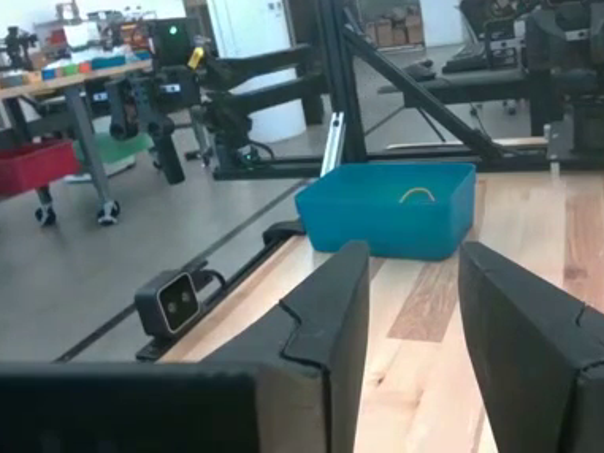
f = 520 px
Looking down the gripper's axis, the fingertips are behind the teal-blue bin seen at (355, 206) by 39.0 centimeters.
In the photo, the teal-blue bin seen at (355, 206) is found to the left of the gripper.
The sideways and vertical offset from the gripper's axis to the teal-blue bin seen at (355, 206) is 2.4 centimeters to the left and 16.6 centimeters down.
